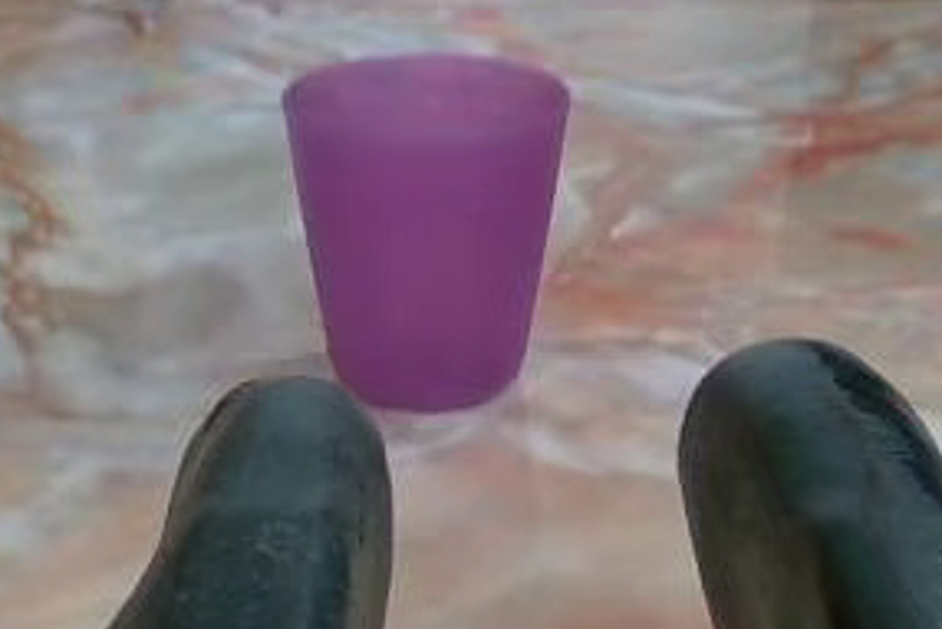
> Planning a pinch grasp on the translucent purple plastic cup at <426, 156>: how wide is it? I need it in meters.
approx. 0.061m
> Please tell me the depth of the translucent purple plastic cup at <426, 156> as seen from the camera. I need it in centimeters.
approx. 31.7cm
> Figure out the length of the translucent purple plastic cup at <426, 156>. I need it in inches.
approx. 3.8in
